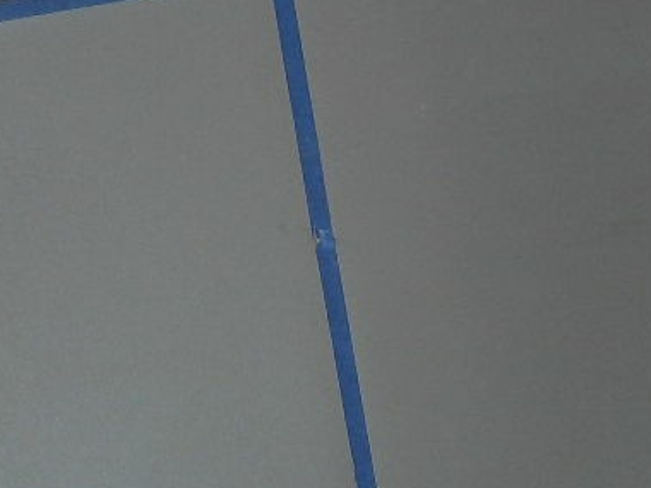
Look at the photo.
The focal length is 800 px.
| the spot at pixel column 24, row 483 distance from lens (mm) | 417 |
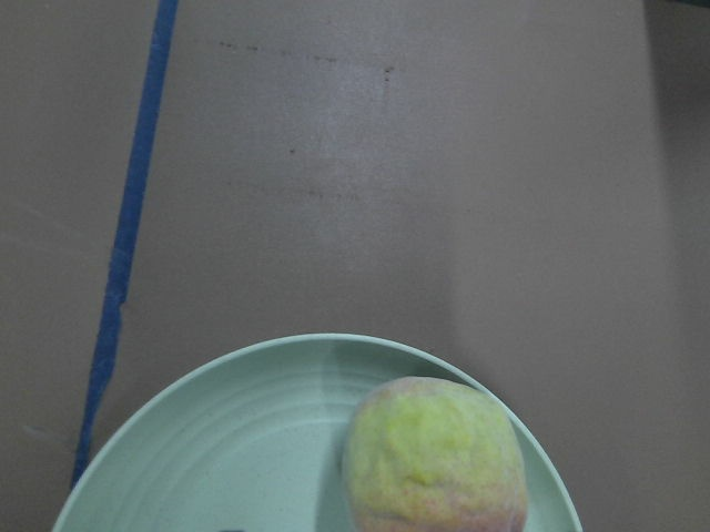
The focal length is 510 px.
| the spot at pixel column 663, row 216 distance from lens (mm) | 297 |
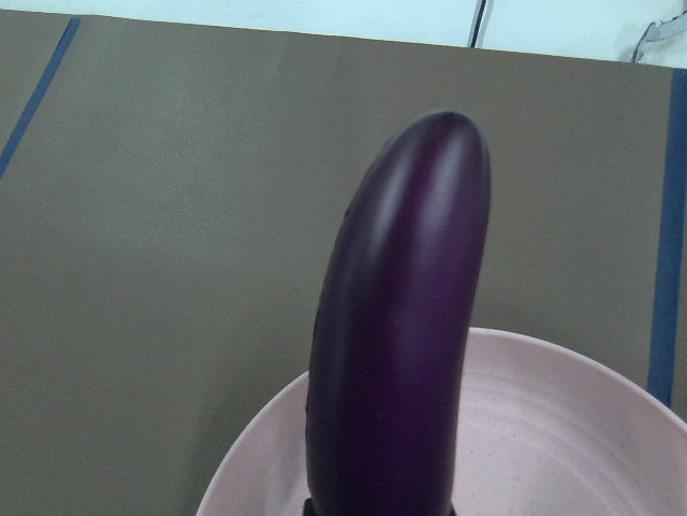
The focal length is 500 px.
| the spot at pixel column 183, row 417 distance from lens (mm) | 252 |
